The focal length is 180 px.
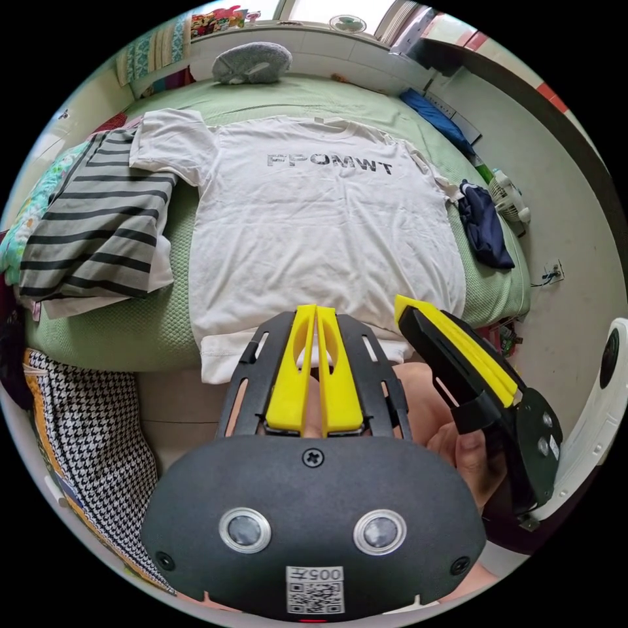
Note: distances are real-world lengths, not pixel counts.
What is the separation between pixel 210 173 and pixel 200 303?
29.5 centimetres

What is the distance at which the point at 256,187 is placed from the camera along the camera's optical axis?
33.8 cm

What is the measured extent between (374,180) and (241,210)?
34.2 cm

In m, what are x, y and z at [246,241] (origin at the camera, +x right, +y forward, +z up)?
(-0.130, 0.316, 0.145)

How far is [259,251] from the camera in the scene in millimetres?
316

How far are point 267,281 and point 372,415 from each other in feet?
0.94

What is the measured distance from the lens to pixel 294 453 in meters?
0.05

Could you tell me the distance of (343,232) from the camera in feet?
1.15

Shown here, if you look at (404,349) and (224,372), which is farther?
(404,349)

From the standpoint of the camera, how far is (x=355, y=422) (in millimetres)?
63

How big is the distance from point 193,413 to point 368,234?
1.04 m

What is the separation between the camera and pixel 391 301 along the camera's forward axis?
35.3 centimetres

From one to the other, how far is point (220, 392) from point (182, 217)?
2.515 feet

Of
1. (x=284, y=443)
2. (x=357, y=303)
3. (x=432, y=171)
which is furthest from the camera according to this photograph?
(x=432, y=171)

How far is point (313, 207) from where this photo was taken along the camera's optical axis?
356 mm

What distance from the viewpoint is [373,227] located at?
1.183ft

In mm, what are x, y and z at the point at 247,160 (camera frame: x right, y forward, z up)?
(-170, 341, 392)

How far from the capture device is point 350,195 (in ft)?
1.22

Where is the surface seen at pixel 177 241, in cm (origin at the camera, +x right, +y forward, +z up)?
(-27.9, 29.2, 15.4)

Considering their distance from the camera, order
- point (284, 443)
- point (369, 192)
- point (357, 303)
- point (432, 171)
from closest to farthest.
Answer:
point (284, 443), point (357, 303), point (369, 192), point (432, 171)

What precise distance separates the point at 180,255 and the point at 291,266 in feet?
0.74

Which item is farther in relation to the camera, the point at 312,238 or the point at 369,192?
the point at 369,192
